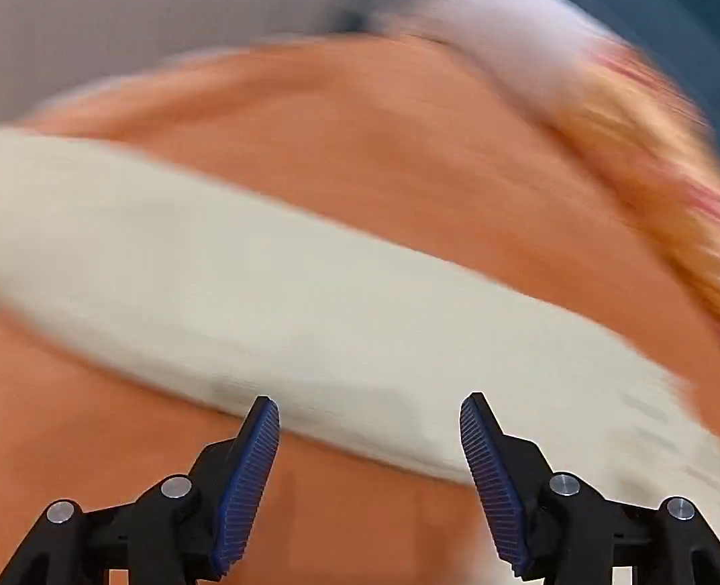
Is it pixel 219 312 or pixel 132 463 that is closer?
pixel 132 463

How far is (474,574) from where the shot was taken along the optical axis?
0.589 ft

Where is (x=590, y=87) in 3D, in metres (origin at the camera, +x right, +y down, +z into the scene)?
(0.416, -0.377, 0.608)

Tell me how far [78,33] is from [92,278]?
0.865 metres

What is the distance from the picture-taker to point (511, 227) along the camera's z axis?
405 mm

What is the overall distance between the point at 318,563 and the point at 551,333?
23.8 cm

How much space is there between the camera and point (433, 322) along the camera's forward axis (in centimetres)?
25.0

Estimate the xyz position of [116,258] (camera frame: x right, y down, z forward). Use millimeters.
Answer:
(-120, -17, 180)

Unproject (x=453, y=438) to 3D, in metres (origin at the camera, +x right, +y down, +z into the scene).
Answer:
(0.050, 0.078, 0.209)

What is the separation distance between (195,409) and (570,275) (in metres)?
0.387

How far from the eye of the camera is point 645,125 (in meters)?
0.586

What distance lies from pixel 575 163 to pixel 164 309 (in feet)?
2.499

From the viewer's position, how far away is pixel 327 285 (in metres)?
0.231

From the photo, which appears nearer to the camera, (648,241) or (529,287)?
(529,287)

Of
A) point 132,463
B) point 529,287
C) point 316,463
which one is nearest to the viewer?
point 132,463

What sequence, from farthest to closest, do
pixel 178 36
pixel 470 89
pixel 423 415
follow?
1. pixel 178 36
2. pixel 470 89
3. pixel 423 415

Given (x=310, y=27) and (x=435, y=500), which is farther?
(x=310, y=27)

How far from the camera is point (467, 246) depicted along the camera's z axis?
0.346m

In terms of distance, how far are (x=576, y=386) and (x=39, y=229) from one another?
0.363 meters

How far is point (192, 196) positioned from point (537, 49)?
28.04 inches

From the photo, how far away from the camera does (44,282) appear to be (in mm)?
156

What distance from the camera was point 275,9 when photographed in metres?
1.124

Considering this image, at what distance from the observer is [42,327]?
0.155 meters
